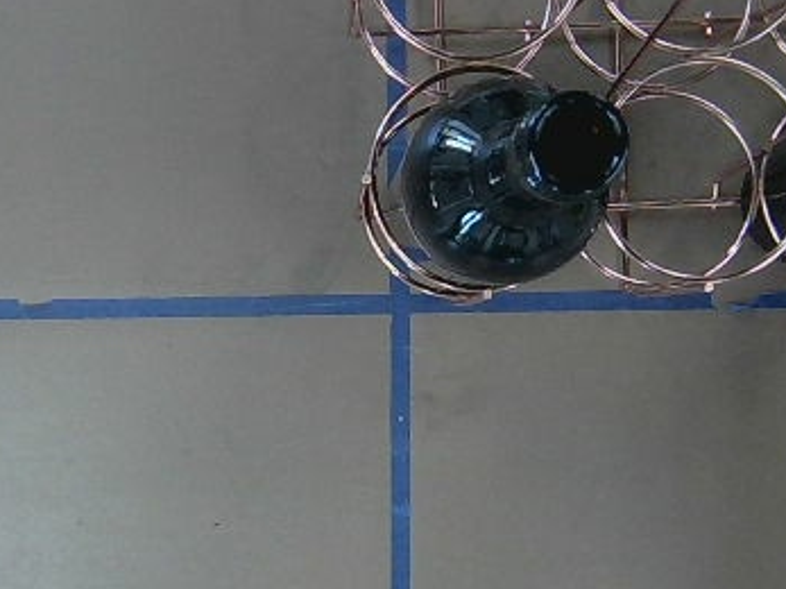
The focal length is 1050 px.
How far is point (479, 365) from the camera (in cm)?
52.1
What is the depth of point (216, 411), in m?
0.52
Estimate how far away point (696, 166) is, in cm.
51.3
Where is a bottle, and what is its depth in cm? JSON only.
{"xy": [515, 161], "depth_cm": 27.9}
